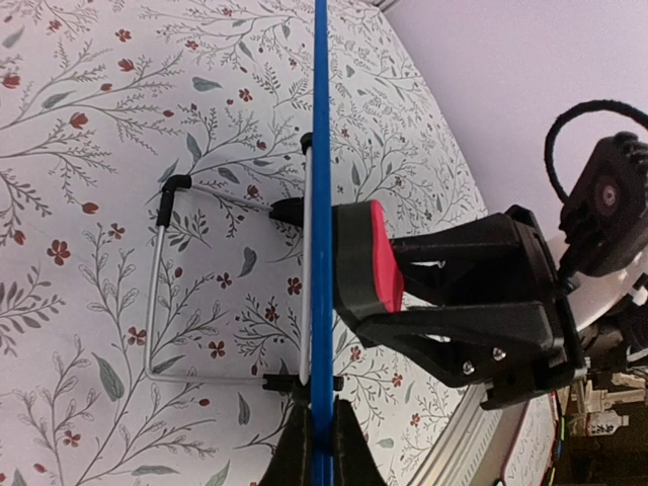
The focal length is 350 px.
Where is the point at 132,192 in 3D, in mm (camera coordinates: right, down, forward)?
(-142, -34, 232)

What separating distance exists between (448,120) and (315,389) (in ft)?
2.532

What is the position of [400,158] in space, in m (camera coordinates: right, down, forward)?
(0.118, -0.119, 0.495)

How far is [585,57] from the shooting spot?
47.5 cm

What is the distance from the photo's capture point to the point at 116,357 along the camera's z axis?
7.62 inches

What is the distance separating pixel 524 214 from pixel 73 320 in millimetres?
285

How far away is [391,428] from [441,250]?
277mm

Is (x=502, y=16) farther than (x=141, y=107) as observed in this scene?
Yes

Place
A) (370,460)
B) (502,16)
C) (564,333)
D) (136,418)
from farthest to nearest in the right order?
(502,16) → (136,418) → (564,333) → (370,460)

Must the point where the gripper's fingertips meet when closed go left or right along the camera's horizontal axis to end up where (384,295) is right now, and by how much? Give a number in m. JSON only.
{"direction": "right", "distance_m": 0.022}

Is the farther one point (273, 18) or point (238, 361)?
point (273, 18)

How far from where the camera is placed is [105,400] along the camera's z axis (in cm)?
17.9

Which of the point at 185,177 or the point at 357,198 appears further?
the point at 357,198

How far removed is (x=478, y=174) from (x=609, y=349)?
1.973ft

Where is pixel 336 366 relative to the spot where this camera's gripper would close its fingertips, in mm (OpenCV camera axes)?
(14, 69, 218)

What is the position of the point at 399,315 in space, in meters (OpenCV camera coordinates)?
(0.030, 0.029, 0.126)

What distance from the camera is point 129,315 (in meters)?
0.208

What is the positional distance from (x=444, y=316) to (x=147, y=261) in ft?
0.659

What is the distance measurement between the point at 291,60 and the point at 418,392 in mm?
440

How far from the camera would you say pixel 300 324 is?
300mm

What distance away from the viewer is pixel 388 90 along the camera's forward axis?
1.769 feet

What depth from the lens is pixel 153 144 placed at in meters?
0.252

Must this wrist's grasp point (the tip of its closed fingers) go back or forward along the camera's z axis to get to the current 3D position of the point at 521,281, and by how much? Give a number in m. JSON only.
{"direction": "forward", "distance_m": 0.051}

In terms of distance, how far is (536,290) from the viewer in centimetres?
13.5

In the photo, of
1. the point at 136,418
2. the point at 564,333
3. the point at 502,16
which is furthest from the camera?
the point at 502,16

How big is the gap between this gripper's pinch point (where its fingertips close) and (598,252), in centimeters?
11.4

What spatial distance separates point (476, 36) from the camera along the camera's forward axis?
2.002ft
